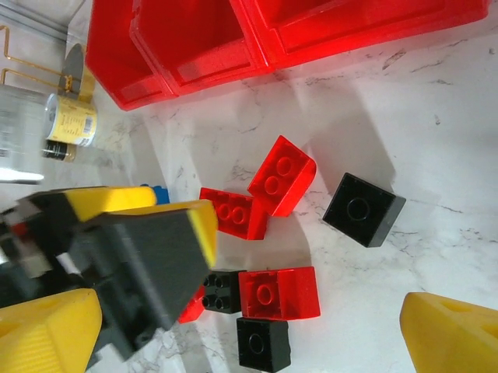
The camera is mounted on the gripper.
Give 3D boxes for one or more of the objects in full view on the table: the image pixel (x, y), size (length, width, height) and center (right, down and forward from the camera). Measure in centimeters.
black toy block: [366, 212]; [3.3, 3.1, 2.5]; [6.8, 1.4, 17.6] cm
red toy block: [285, 294]; [5.3, 3.1, 2.4]; [2.1, 7.3, 21.1] cm
red toy block: [286, 173]; [4.7, 3.5, 2.3]; [2.7, -0.5, 21.8] cm

